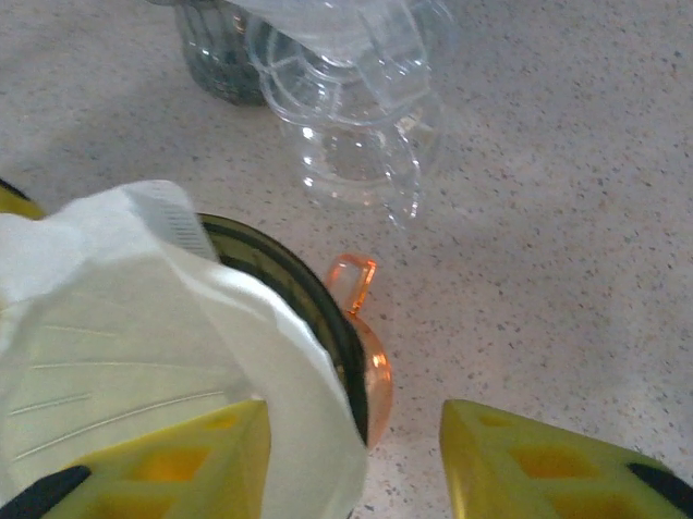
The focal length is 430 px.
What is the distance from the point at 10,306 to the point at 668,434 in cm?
30.5

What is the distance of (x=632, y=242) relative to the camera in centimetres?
25.8

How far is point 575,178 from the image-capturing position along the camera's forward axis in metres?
0.271

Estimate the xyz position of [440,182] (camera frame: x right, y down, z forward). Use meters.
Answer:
(0.062, -0.051, 0.282)

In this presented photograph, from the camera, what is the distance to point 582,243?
26.2 cm

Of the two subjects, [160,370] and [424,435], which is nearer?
[160,370]

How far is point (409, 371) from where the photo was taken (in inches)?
10.13

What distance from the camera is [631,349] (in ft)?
0.801

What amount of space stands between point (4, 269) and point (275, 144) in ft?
0.712

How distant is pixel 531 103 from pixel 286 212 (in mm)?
181

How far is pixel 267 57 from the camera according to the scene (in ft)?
0.664

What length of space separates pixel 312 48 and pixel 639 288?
22.9 centimetres

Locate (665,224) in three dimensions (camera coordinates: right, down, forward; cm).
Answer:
(19.5, -2.1, 25.8)

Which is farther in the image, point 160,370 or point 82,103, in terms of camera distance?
point 82,103

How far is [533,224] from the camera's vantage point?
0.879 feet

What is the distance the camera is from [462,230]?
273 mm

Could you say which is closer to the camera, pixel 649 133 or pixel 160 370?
pixel 160 370

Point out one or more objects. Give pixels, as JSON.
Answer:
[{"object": "clear glassware", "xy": [357, 150]}]
